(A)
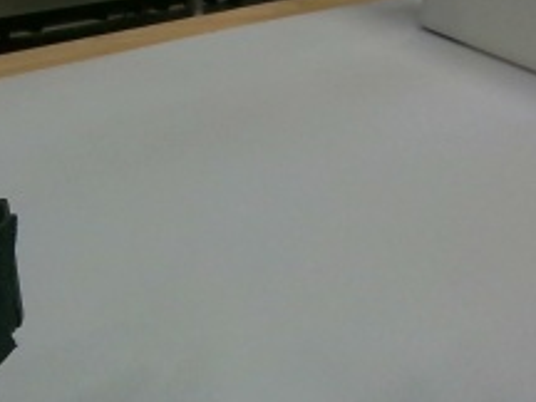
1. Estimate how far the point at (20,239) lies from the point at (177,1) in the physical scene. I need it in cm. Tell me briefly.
216.2 centimetres
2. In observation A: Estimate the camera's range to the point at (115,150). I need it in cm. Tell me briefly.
About 32.0 centimetres.
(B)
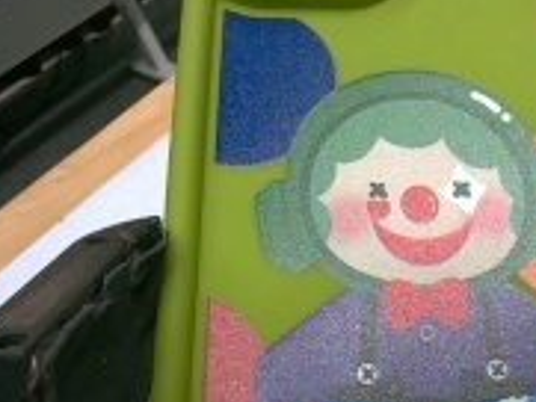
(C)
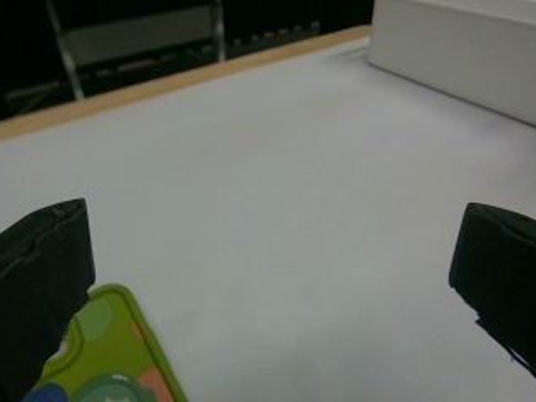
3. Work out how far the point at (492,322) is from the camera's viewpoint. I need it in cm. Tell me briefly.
8.2 centimetres.
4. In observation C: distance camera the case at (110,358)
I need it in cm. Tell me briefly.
It's about 18.7 centimetres away.
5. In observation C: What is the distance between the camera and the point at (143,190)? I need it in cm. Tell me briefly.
31.0 centimetres from the camera.
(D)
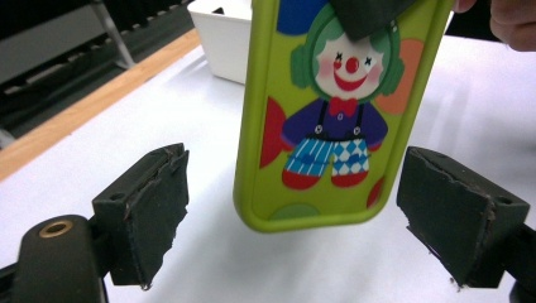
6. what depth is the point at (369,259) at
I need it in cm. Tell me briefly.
The point at (369,259) sits about 20.3 centimetres away.
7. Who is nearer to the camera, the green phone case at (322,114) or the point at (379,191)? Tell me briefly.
The green phone case at (322,114).
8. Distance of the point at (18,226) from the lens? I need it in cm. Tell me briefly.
Depth: 25.5 centimetres.
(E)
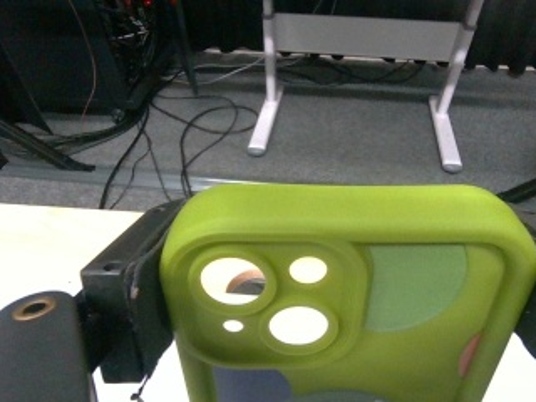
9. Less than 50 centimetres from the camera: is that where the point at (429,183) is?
nope
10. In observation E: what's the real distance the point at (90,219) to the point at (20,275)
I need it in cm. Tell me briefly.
About 7.9 centimetres.
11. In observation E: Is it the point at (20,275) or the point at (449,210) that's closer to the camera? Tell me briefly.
The point at (449,210), by the look of it.
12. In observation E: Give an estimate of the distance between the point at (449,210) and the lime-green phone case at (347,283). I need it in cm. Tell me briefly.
~2.5 centimetres
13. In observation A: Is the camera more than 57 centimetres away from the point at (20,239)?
nope
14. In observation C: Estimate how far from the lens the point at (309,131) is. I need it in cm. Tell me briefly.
That's 39.1 centimetres.
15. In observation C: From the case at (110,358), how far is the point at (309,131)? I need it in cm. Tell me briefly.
Around 28.8 centimetres.
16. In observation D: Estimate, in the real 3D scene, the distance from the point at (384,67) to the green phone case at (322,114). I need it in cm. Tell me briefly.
It's about 3.0 centimetres.
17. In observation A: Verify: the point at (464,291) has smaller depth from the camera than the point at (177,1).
yep
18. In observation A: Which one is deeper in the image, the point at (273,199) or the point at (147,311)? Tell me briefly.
It's the point at (273,199).
